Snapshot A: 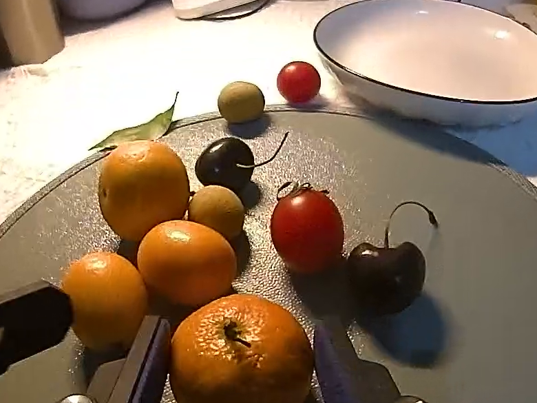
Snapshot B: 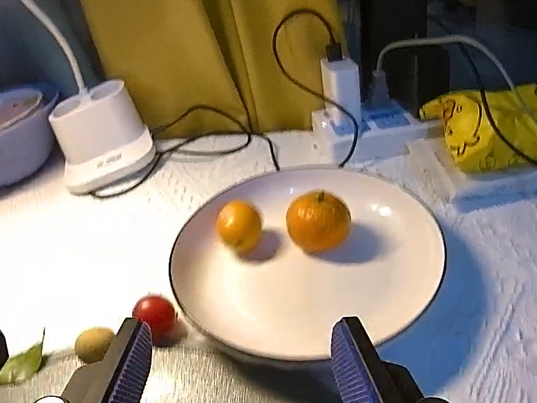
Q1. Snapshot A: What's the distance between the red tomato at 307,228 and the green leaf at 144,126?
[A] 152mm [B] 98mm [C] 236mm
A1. [A]

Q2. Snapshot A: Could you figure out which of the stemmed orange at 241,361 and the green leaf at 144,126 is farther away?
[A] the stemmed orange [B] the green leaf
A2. [B]

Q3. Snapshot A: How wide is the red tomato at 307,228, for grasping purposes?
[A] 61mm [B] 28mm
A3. [B]

